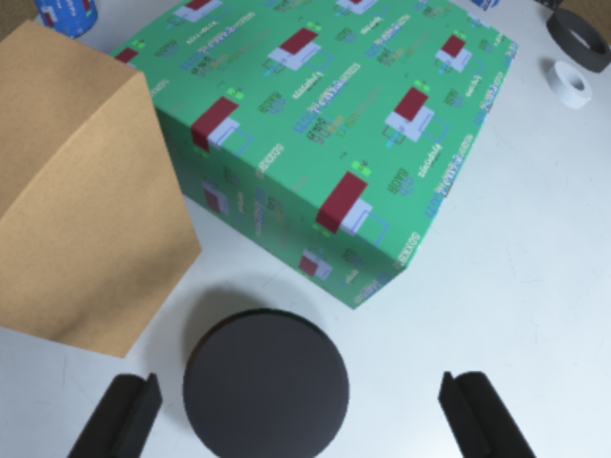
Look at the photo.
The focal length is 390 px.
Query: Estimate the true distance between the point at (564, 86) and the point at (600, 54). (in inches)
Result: 5.7 inches
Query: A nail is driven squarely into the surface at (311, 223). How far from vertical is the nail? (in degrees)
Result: 90°
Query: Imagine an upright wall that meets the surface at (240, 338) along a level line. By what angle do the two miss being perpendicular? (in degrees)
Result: 0°
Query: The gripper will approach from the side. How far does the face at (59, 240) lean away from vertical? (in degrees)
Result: 0°
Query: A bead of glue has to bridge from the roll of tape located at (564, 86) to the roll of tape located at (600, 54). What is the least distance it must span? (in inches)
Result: 2.3 inches
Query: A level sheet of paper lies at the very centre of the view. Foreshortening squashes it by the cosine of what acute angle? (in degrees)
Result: 24°
